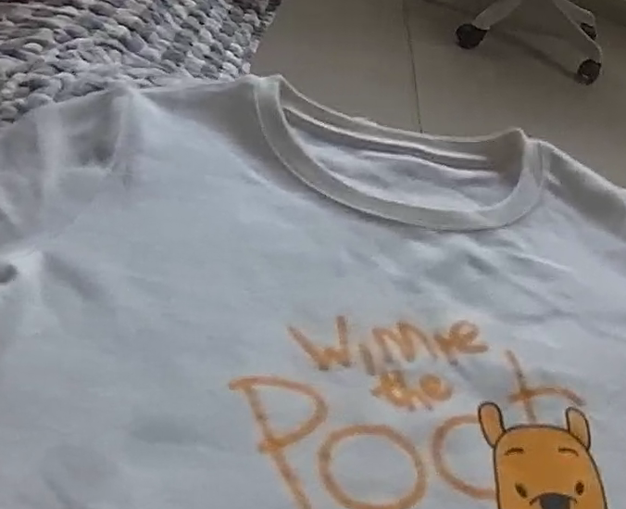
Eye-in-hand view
Question: Next, the distance between pixel (293, 32) and pixel (369, 488).
A. 0.630 m B. 1.371 m
Answer: B

Question: need distance pixel (27, 76) to pixel (143, 194)
A. 0.139 m B. 0.296 m
Answer: A

Question: I need to know which of pixel (154, 149) and pixel (27, 76) is farther from the camera.
A. pixel (27, 76) B. pixel (154, 149)
Answer: A

Question: Is it pixel (369, 488) or pixel (293, 32) that's closer to the camera?
A. pixel (293, 32) B. pixel (369, 488)
Answer: B

Question: Pixel (544, 265): more than 0.5 m from the lens or not?
A. No B. Yes
Answer: A

